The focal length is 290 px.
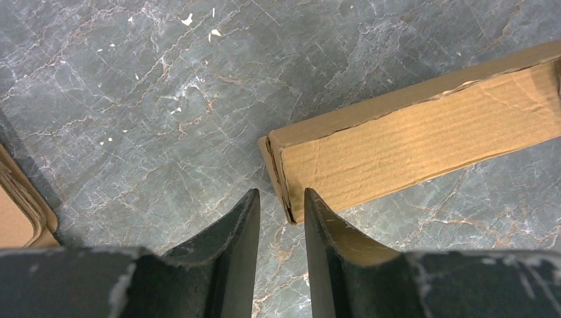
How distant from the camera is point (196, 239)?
84 millimetres

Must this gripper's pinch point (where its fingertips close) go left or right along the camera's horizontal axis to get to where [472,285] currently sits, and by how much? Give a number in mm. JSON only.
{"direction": "right", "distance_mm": 23}

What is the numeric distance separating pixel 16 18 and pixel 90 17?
5.5cm

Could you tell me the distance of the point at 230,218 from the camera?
4.09 inches

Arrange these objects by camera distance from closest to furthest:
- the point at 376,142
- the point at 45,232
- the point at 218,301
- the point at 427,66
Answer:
the point at 218,301 < the point at 376,142 < the point at 45,232 < the point at 427,66

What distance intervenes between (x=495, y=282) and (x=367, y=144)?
0.499 ft

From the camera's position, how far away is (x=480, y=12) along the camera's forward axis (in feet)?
0.872

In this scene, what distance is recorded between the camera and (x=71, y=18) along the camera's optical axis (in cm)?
23.1

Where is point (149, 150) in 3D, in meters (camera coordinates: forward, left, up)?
(0.236, 0.113, 0.008)

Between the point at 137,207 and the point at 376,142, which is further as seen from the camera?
the point at 137,207

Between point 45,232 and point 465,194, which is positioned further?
point 465,194

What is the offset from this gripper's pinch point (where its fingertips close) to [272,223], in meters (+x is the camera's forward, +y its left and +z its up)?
(0.097, 0.009, -0.036)

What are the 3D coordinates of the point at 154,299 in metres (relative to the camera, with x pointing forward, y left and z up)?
(0.041, 0.019, -0.020)

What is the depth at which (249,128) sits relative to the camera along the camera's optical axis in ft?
0.801

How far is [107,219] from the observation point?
233mm

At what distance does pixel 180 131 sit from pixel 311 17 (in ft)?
0.491

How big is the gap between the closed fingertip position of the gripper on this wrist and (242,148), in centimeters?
10.4

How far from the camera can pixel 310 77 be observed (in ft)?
0.819

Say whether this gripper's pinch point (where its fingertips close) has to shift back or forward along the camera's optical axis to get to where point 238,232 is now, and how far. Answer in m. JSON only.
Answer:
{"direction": "back", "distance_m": 0.059}

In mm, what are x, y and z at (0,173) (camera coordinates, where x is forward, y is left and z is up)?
(202, 202, -10)

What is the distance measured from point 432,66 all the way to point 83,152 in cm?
31.2

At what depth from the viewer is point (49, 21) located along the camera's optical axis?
22.9 cm

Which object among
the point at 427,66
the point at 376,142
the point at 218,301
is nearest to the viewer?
the point at 218,301

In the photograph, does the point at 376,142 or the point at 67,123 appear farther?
the point at 67,123

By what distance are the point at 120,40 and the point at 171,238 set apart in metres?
0.169

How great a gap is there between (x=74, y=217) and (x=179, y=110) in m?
0.122

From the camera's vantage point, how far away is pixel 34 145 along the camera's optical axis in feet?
0.746
